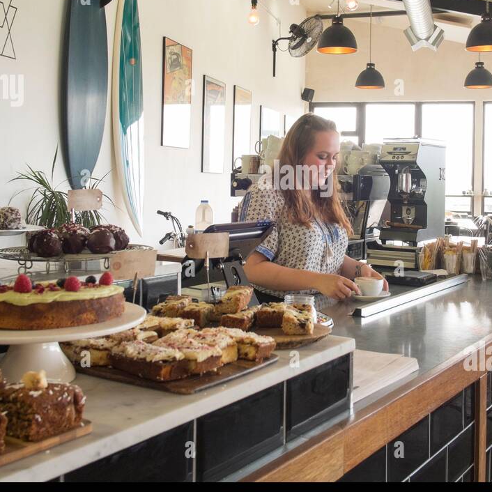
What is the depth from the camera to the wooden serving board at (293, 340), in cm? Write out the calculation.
Edges: (258, 334), (329, 327)
Physical size parallel to the image plane ≈ 14.0 cm
Apparent size = √((329 − 258)² + (334 − 327)²) = 71 px
Focal length ≈ 660 px
Depth = focal length × physical size / apparent size = 660 × 14.0 / 71 = 130.1 cm
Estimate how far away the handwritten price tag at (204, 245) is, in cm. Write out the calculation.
Edges: (185, 246), (229, 246)
Physical size parallel to the image plane ≈ 11.4 cm
Apparent size = 229 − 185 = 44 px
Depth = focal length × physical size / apparent size = 660 × 11.4 / 44 = 171.0 cm
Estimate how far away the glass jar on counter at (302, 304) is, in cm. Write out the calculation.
Edges: (284, 295), (317, 321)
Physical size parallel to the image plane ≈ 11.5 cm
Apparent size = √((317 − 284)² + (321 − 295)²) = 42 px
Depth = focal length × physical size / apparent size = 660 × 11.5 / 42 = 180.7 cm
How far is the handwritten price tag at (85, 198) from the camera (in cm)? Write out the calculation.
Edges: (67, 200), (102, 200)
Physical size parallel to the image plane ≈ 12.1 cm
Apparent size = 102 − 67 = 35 px
Depth = focal length × physical size / apparent size = 660 × 12.1 / 35 = 228.2 cm
